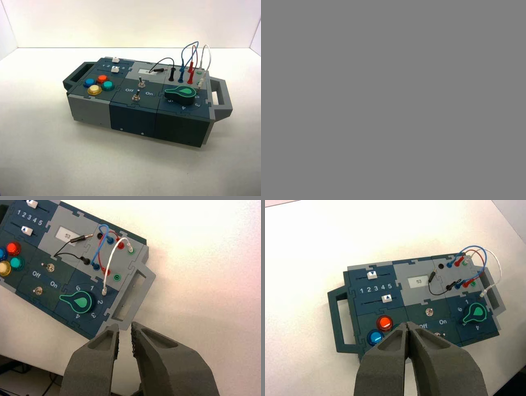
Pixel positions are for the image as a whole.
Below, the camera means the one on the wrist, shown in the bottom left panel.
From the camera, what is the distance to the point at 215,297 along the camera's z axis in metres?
0.396

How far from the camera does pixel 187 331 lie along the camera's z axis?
399 mm

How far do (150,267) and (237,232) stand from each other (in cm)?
19.7

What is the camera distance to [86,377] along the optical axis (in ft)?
0.221

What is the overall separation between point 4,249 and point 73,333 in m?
0.246

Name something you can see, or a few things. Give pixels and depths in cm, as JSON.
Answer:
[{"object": "bottom switch", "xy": [38, 290], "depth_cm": 34.2}]

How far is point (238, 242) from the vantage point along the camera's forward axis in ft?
1.300

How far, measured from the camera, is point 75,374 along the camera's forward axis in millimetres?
67

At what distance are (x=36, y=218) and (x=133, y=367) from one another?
0.362 m

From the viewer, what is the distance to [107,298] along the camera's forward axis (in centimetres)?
33.0

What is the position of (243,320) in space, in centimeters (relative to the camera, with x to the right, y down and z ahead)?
(23.8, 4.8, 38.9)

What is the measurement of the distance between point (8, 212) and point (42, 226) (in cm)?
9.3

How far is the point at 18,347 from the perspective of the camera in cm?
43.8

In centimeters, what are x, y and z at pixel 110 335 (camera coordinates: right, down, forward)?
(-1.3, 2.3, 10.6)

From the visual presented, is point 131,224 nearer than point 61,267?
No

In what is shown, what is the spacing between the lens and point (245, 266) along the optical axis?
0.393 meters
